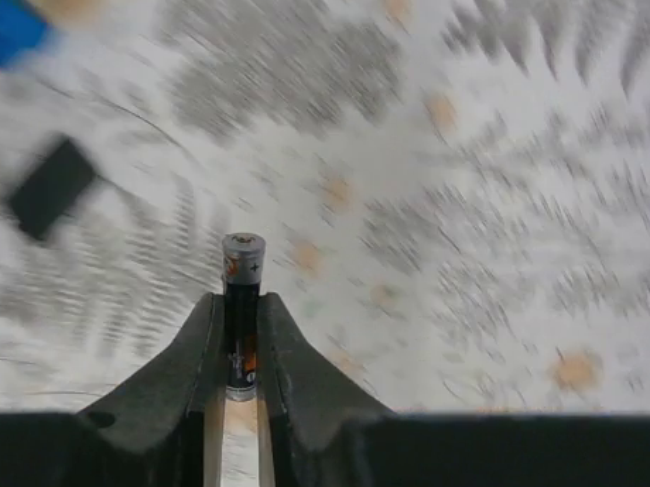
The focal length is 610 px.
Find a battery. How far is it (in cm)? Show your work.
Pixel: (245, 246)
Edge pixels: (243, 233), (243, 400)
Size in the image = 400 − 233 = 167 px
Actual size ≈ 3.8 cm
Depth = focal length × actual size / size in the image = 610 × 3.8 / 167 = 13.9 cm
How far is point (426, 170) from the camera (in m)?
0.291
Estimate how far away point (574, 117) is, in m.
0.274
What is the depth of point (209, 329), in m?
0.115
